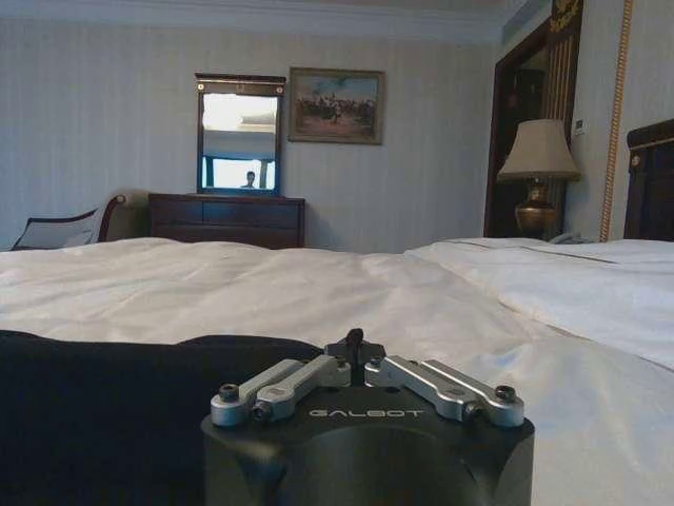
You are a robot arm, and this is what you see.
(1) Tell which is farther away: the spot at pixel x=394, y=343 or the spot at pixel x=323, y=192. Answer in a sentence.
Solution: Of the pair the spot at pixel x=394, y=343 and the spot at pixel x=323, y=192, the one farther out is the spot at pixel x=323, y=192.
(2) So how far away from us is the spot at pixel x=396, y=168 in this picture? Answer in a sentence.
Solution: Along the camera's viewing axis, the spot at pixel x=396, y=168 is 357 cm out.
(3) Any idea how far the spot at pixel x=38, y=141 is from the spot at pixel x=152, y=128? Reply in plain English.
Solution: Straight-line distance, the spot at pixel x=38, y=141 to the spot at pixel x=152, y=128: 95 cm.
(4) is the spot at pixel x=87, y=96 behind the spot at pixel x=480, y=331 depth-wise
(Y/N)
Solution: Y
